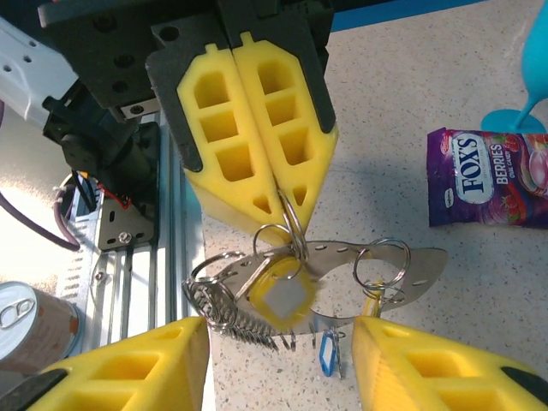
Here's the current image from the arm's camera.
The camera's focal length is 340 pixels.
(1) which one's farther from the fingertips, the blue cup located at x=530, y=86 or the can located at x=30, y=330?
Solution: blue cup
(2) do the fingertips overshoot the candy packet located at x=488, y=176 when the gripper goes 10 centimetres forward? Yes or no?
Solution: no
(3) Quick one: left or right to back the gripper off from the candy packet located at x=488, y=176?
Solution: left
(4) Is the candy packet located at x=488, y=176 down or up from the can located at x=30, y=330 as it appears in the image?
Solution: up
